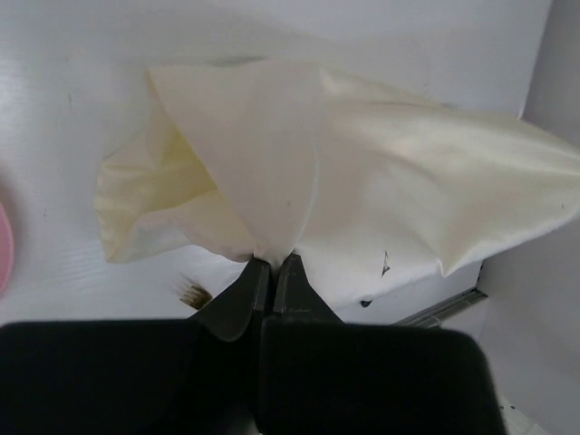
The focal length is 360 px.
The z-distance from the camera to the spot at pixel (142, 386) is 3.1 centimeters.
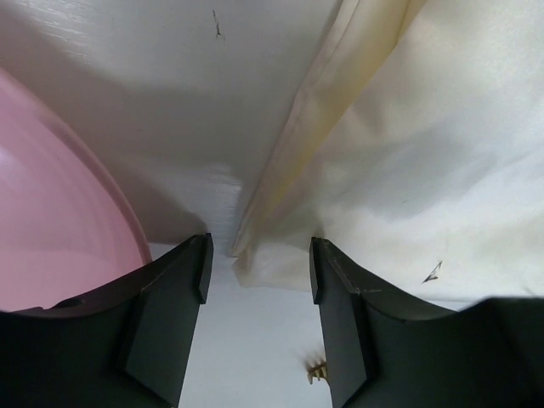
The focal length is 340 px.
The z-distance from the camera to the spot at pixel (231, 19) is 9.9 centimeters.
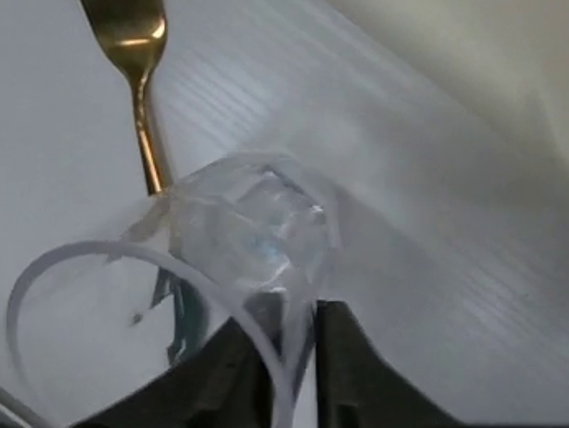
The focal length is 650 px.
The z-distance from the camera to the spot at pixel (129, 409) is 8.5 centimeters.
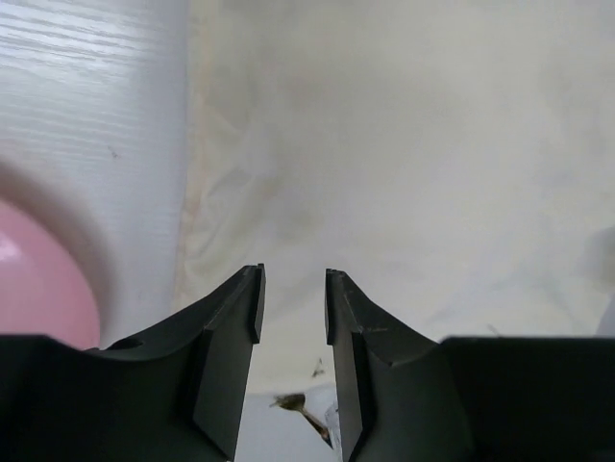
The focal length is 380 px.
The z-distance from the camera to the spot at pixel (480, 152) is 27.9 centimeters.
